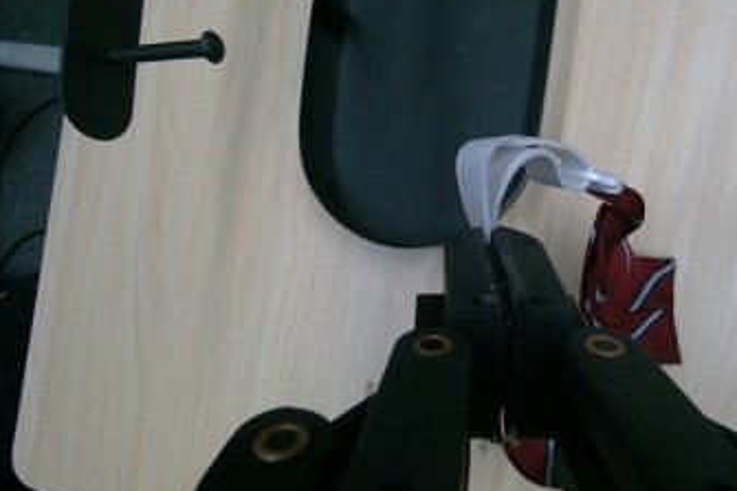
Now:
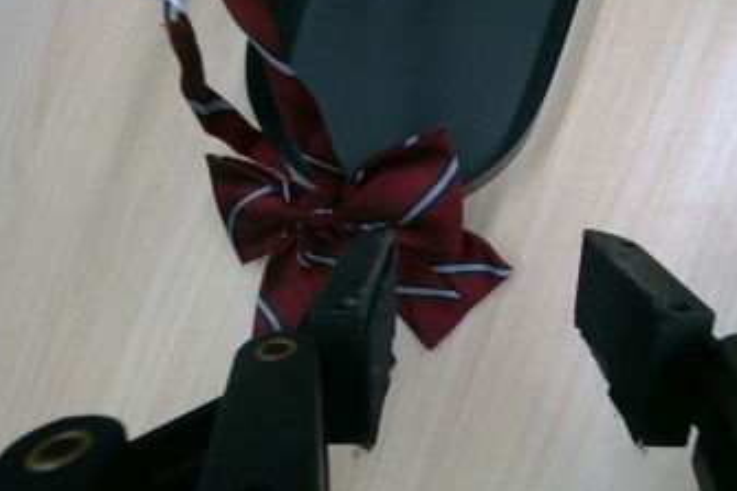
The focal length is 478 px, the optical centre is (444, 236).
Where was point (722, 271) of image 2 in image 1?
[719, 250]
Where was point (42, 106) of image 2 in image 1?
[158, 214]
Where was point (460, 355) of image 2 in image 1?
hidden
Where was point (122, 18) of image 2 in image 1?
[201, 134]
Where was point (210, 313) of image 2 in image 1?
[311, 351]
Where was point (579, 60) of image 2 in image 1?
[564, 94]
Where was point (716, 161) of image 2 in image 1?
[696, 157]
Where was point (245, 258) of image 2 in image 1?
hidden
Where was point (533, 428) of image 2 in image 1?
hidden
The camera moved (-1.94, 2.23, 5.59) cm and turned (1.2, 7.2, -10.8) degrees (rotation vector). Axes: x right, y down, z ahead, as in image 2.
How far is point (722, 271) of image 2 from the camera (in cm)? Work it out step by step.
Match in image 1: (719, 250)
Lens distortion: small
With the camera's turn undone = (719, 250) rotated by (-1.2, -7.2, 10.8) degrees = (637, 302)
Shift in x = 637 - 722 = -85 px
Pixels from centre = 637 - 444 = 193 px
Depth = (focal length · move right - pixels from centre · move ahead) / shift = (478 · (-1.94) - 193 · 5.59) / (-85) = (-927.32 - 1078.87) / (-85) = -2006.19 / (-85) = 23.6 cm
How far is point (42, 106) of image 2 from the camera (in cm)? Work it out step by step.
Match in image 1: (158, 214)
Lens distortion: small
With the camera's turn undone = (158, 214) rotated by (-1.2, -7.2, 10.8) degrees = (80, 159)
Shift in y = 159 - 106 = 53 px
Pixels from centre = 159 - 236 = -77 px
Depth = (focal length · move down - pixels from centre · move ahead) / shift = (478 · 2.23 - (-77) · 5.59) / 53 = (1065.94 - (-430.43)) / 53 = 1496.37 / 53 = 28.2 cm
